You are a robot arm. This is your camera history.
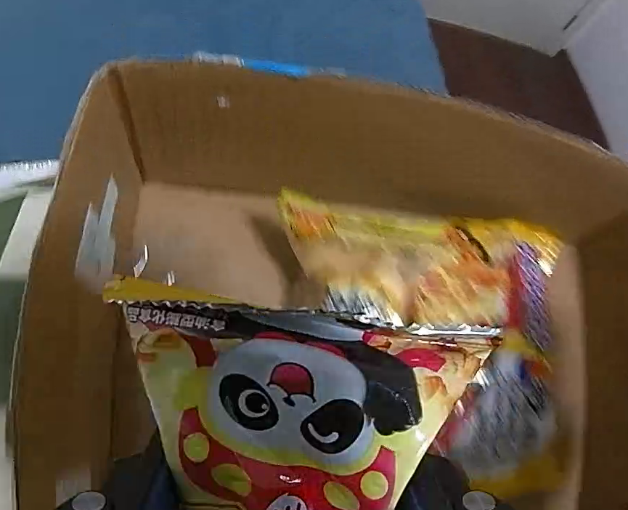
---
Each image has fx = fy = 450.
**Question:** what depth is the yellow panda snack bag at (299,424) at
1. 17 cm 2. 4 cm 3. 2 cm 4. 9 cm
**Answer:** 4

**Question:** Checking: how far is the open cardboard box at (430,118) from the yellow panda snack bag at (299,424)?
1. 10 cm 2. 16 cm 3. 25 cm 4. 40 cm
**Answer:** 2

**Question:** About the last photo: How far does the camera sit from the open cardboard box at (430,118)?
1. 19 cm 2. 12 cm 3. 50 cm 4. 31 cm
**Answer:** 1

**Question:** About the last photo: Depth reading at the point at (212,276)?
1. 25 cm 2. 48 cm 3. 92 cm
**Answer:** 1

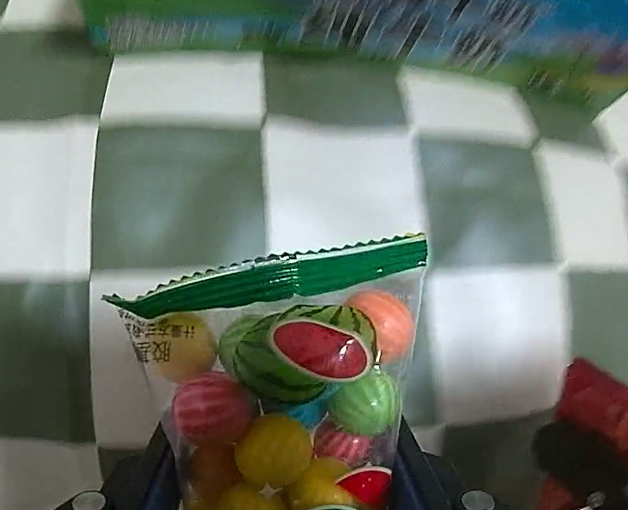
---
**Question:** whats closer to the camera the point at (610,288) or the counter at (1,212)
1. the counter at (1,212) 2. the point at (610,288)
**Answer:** 1

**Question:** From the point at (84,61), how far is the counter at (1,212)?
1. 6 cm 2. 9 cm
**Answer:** 2

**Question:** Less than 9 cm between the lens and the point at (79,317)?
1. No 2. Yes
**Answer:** 1

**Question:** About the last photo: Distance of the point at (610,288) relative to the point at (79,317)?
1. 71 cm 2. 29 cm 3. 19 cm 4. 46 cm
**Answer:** 2

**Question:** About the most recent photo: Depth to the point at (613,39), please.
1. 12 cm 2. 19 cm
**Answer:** 2

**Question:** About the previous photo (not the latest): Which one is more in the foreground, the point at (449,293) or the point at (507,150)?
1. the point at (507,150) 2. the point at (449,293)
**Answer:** 1

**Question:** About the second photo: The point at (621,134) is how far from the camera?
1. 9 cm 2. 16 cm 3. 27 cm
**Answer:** 3

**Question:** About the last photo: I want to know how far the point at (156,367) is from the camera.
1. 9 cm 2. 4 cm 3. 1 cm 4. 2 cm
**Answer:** 1

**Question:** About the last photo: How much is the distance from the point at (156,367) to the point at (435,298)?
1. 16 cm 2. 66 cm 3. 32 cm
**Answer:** 1

